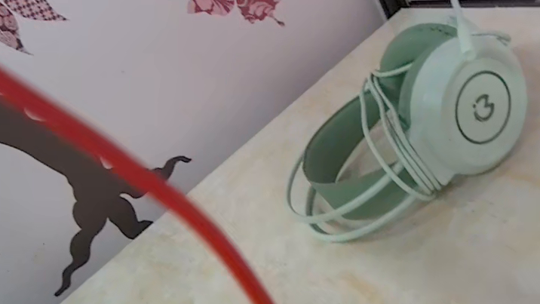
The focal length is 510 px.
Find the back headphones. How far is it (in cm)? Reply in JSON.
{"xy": [446, 94], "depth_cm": 36.5}
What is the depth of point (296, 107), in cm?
70.5
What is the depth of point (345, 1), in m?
0.80
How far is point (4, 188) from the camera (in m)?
0.65
